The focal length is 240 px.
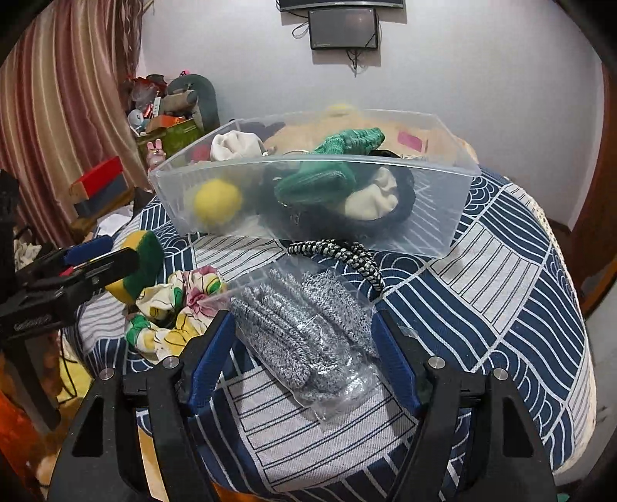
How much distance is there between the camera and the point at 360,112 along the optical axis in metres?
0.229

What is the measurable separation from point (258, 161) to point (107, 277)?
0.125m

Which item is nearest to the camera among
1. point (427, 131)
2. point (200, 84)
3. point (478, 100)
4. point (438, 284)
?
point (438, 284)

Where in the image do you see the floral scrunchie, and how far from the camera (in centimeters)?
[181, 304], 14.5 centimeters

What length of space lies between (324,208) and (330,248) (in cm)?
2.9

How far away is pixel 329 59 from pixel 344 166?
150.0 cm

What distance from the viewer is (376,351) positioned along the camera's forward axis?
99mm

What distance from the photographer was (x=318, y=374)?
0.094 m

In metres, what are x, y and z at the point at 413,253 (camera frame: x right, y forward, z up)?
(0.079, 0.158, 0.002)

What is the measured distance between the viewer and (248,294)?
12.0 centimetres

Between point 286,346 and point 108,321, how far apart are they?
181 mm

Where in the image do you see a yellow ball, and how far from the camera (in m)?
(216, 204), 0.183 m

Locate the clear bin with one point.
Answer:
[443,216]

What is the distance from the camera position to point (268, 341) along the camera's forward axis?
0.108m

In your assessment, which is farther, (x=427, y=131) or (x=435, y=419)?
(x=427, y=131)

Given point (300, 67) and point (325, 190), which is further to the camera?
point (300, 67)

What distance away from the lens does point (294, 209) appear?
0.539 feet

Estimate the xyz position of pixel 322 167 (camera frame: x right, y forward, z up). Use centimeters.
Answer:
(1.2, 13.2, 5.1)

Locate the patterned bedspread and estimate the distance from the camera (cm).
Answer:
[501, 270], 13.0 cm

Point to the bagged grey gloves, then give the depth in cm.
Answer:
[308,328], 10.3 cm

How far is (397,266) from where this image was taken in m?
0.154

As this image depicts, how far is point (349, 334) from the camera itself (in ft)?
0.337
